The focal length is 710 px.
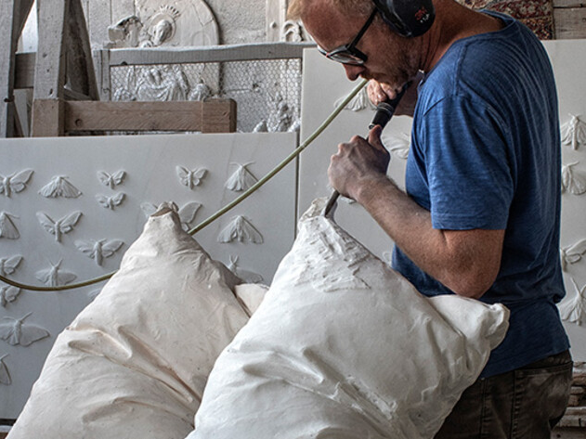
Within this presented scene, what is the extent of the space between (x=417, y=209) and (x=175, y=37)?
592 cm

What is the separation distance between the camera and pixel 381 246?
2521 mm

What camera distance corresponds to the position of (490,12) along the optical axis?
4.07 ft

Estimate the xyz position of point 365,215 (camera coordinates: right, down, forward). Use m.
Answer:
(0.26, -0.01, 2.54)

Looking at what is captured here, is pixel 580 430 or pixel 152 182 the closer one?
pixel 580 430

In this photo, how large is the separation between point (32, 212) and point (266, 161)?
1.01m

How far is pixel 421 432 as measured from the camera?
103 centimetres

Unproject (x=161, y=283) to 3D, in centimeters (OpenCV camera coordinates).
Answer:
(-26, 13, 140)

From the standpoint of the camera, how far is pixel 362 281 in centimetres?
108

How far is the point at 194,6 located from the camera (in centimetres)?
664

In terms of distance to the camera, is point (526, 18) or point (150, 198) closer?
point (150, 198)

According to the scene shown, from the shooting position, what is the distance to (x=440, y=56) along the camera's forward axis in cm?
119

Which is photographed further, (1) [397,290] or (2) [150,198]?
(2) [150,198]

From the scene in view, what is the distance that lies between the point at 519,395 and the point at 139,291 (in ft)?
2.40

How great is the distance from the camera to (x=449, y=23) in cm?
118

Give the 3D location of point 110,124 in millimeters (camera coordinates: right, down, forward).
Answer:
(-779, -405, 3017)

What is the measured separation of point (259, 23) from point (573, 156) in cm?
462

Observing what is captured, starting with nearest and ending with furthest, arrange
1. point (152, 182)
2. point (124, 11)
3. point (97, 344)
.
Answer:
point (97, 344)
point (152, 182)
point (124, 11)

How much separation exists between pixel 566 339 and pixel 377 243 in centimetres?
129

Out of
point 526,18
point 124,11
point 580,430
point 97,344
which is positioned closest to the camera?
point 97,344

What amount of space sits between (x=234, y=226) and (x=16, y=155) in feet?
3.25

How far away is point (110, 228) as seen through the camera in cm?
284

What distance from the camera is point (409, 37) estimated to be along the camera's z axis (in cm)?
117
